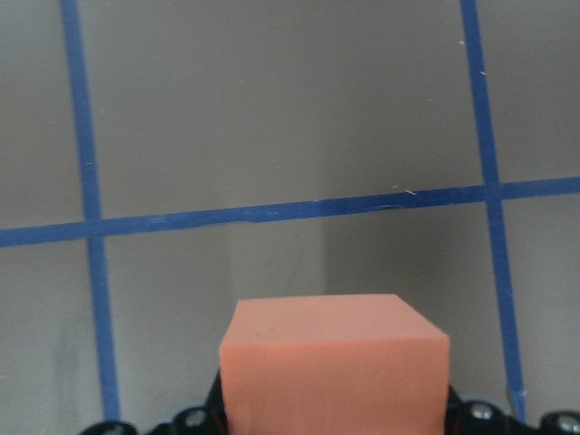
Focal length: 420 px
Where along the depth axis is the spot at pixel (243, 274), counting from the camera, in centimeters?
24.5 centimeters
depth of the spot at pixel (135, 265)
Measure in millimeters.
242 millimeters
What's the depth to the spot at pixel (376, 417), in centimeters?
11.0 centimeters
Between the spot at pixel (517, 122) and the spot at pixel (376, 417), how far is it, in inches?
8.4 inches
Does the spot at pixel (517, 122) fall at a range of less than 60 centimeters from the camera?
Yes
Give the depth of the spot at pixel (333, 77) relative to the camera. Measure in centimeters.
24.9 centimeters
